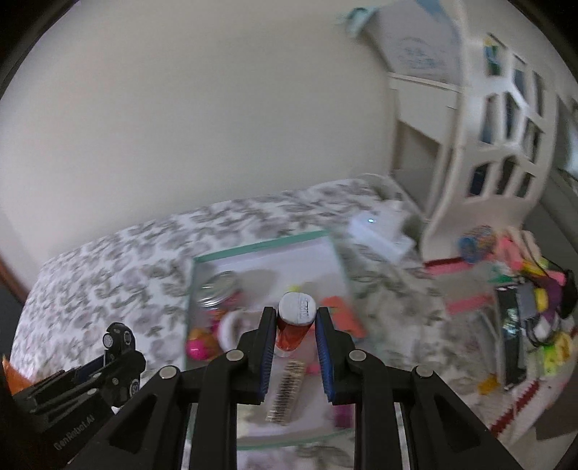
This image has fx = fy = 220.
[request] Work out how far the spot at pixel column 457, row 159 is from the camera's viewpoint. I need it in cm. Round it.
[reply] It's about 23cm away.
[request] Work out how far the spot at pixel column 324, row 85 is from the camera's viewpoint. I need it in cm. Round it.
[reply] It's about 38cm away.
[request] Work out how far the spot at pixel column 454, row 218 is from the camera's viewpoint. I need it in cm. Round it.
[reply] It's about 29cm away.
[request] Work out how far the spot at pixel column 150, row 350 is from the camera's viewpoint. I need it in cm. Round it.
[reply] It's about 27cm away.
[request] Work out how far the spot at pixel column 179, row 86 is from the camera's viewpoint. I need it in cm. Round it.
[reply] It's about 33cm away.
